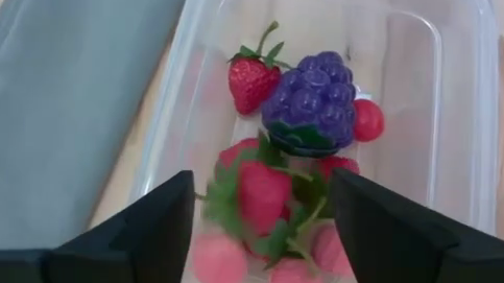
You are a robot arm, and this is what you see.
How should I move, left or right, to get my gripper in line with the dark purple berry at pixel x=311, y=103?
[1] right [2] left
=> 1
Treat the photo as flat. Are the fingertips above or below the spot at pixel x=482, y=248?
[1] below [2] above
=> 2
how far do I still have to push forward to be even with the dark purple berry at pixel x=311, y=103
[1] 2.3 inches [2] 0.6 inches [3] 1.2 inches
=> 1
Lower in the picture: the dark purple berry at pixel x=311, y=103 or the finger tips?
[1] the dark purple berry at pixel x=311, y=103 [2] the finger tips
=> 2
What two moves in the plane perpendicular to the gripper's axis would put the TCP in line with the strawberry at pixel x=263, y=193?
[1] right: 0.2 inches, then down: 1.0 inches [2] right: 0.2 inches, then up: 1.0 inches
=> 1
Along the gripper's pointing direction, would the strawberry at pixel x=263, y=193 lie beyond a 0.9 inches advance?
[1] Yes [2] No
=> 1
